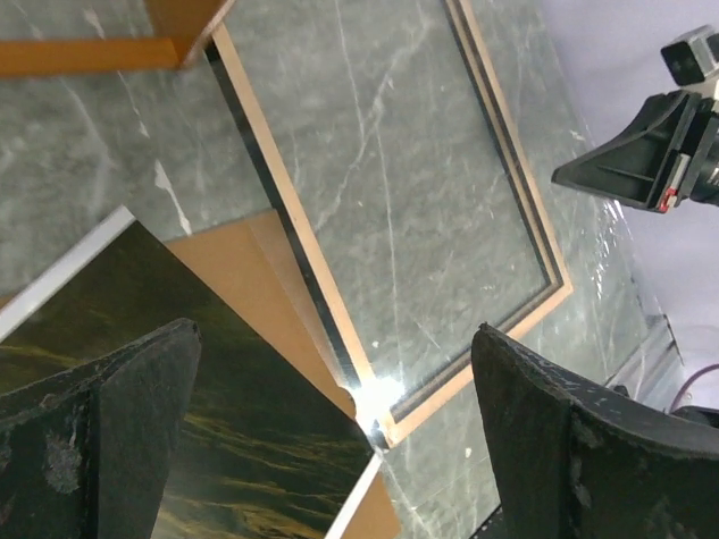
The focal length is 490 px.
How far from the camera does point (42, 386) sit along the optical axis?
9.1cm

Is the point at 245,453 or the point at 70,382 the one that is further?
the point at 245,453

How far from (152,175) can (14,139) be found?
0.086 meters

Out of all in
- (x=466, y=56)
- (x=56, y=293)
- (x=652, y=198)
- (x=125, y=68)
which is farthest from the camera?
(x=466, y=56)

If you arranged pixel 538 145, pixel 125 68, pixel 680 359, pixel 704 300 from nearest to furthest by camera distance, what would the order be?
pixel 125 68
pixel 538 145
pixel 704 300
pixel 680 359

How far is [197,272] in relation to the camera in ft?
1.187

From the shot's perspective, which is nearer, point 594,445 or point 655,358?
point 594,445

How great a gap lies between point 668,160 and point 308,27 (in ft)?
1.111

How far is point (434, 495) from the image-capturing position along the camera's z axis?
46.7 cm

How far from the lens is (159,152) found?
1.182ft

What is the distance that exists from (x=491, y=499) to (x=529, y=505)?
1.533 feet

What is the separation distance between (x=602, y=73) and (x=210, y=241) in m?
0.650

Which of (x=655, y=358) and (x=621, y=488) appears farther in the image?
(x=655, y=358)

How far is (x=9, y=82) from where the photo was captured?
0.310 meters

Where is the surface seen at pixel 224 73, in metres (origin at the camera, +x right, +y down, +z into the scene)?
(-0.107, -0.155, 0.384)

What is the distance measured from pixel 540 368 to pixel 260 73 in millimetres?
387

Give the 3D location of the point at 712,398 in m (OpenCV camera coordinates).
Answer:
(0.573, 0.210, 0.793)

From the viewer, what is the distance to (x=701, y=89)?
1.396 feet

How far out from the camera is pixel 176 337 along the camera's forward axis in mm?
128

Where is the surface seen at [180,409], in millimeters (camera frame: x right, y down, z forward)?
(-49, 38, 133)

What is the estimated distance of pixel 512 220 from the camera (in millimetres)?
596

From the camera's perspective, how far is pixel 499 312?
55.7 centimetres

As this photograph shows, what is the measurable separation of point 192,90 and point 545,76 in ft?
1.680
